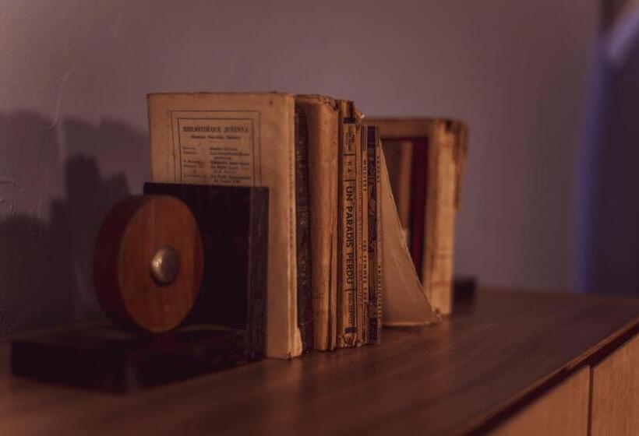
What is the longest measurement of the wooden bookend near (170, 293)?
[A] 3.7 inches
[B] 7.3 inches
B
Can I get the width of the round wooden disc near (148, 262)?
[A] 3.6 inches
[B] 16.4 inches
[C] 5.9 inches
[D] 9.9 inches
A
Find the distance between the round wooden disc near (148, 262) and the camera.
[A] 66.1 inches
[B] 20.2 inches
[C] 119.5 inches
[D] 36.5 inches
D
